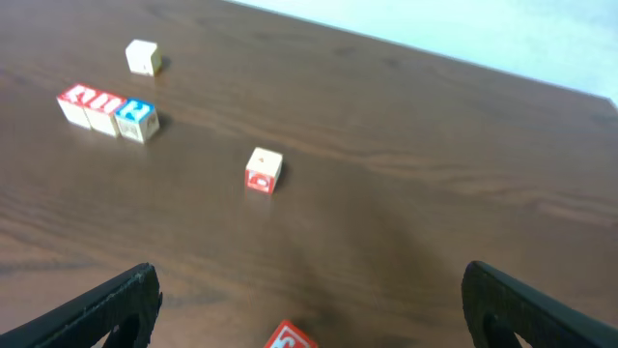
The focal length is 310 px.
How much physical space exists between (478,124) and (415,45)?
231 millimetres

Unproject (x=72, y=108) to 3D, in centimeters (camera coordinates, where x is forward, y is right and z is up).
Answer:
(31.9, -24.0, 6.6)

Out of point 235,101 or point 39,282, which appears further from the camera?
point 235,101

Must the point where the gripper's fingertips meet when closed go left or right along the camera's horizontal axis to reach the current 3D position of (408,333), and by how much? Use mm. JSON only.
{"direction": "right", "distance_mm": 87}

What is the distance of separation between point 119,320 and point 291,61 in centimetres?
46.8

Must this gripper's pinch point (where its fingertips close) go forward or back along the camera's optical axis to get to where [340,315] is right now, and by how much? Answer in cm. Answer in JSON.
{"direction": "forward", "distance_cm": 16.7}

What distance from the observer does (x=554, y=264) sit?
0.336 metres

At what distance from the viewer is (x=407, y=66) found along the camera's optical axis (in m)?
0.555

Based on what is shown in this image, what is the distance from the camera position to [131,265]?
0.842 ft

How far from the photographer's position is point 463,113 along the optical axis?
0.490 meters

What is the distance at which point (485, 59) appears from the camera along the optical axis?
0.619 metres

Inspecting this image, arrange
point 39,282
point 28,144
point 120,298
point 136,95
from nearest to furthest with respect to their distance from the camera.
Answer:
point 120,298
point 39,282
point 28,144
point 136,95

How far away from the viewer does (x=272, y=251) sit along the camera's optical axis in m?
0.287

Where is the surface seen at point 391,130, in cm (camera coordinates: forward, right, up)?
(43.1, 11.7, 5.7)

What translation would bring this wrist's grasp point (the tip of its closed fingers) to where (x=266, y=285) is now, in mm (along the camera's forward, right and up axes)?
(172, -33, -61)

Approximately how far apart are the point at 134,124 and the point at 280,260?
20.2 centimetres

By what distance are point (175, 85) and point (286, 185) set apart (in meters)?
0.207

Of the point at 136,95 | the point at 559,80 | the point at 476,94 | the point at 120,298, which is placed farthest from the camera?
the point at 559,80

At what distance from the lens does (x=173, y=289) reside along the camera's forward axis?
0.251 metres

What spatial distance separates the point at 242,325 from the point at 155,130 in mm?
231

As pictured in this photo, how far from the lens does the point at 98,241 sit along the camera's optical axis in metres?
0.264

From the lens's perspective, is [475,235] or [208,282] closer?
[208,282]

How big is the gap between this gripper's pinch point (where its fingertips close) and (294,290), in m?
0.186

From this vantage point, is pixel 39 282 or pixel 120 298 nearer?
pixel 120 298

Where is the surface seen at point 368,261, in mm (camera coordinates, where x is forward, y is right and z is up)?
(298, 59, -85)

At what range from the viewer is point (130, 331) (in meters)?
0.086

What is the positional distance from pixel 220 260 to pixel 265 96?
23.9 centimetres
